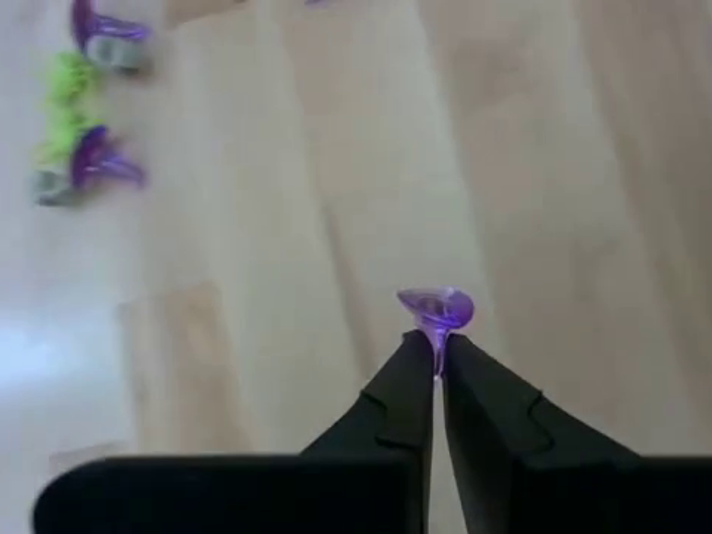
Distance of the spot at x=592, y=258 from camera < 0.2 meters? Yes.
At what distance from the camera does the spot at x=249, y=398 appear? 0.164 meters.
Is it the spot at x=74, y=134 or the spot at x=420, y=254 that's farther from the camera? The spot at x=74, y=134.
